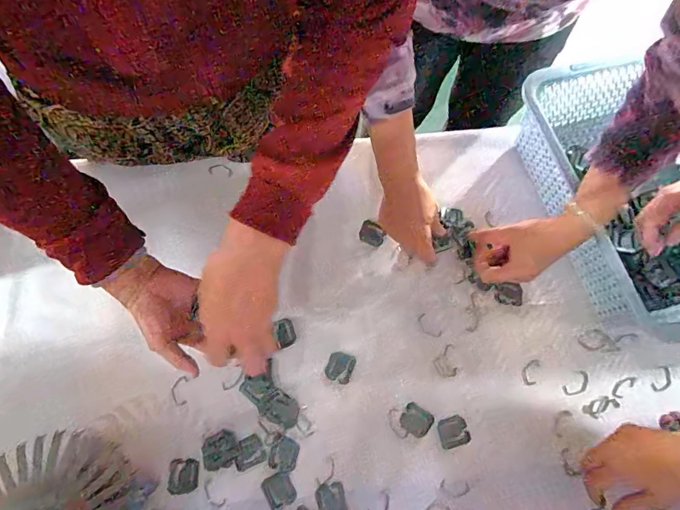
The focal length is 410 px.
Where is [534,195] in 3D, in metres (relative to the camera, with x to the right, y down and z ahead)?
(0.299, -0.091, 0.624)

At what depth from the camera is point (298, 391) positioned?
0.541 m

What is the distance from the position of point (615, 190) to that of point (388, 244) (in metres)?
0.282

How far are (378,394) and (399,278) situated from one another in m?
0.163

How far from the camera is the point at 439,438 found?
1.729 feet

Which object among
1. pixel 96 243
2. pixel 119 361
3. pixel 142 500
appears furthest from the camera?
pixel 119 361

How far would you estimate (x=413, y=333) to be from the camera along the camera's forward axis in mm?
572

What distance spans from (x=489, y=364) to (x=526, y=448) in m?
0.110

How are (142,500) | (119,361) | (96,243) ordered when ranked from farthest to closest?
1. (119,361)
2. (142,500)
3. (96,243)

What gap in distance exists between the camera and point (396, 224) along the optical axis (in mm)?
548

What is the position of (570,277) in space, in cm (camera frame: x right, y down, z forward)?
(33.8, 3.3, 59.7)

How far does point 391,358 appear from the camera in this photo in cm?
56.5

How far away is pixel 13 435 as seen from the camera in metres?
0.485

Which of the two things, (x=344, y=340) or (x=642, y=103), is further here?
(x=344, y=340)

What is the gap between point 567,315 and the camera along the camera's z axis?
0.579 meters

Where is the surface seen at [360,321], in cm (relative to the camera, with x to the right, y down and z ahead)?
(2.9, 9.5, 57.9)

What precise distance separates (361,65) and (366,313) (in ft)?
1.069

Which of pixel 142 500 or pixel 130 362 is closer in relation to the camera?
pixel 142 500

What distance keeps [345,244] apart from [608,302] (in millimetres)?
358

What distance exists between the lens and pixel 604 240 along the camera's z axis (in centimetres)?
50.1

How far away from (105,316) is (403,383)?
0.416 metres

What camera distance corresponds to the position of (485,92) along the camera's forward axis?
2.837ft

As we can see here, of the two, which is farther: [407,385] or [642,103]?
[407,385]
